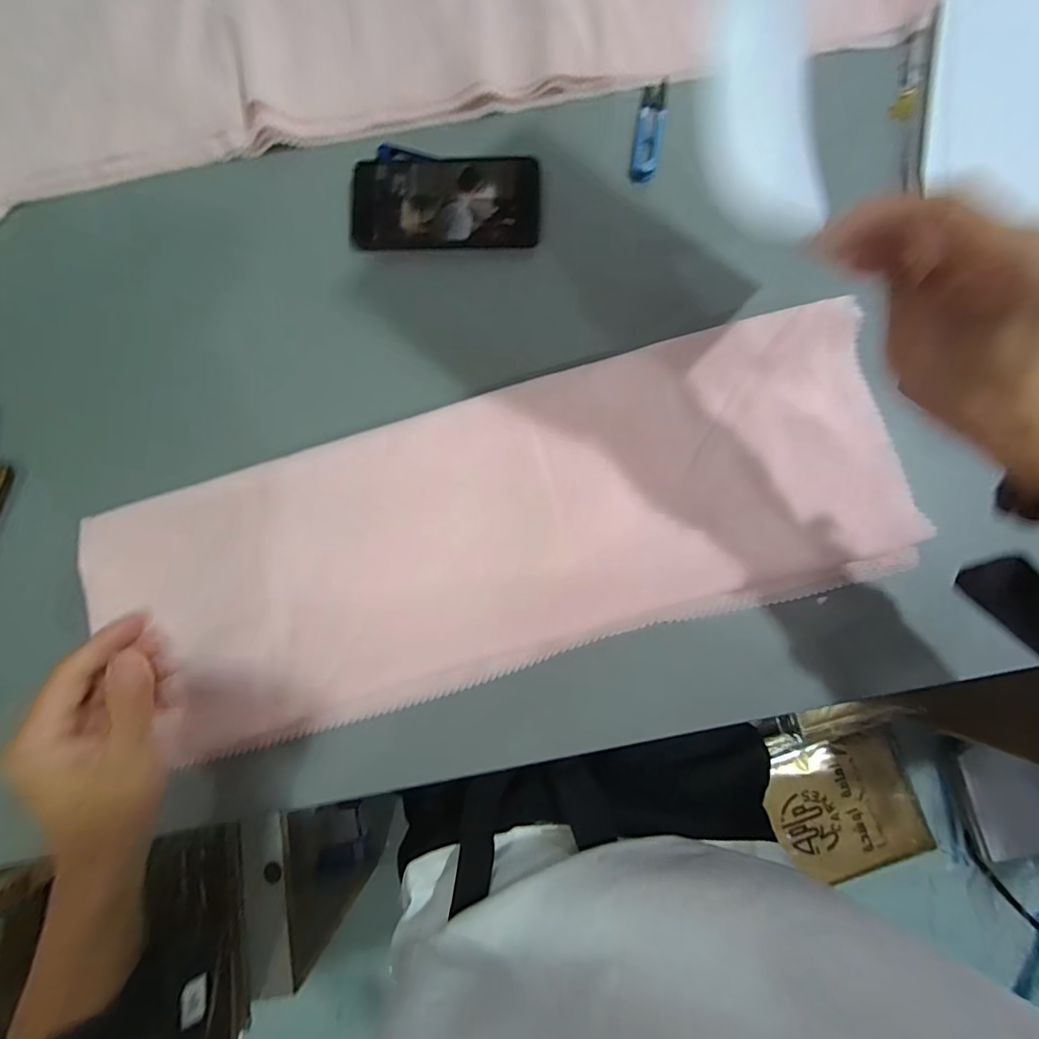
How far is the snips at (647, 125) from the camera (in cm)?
41.8
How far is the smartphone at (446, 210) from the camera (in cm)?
41.5
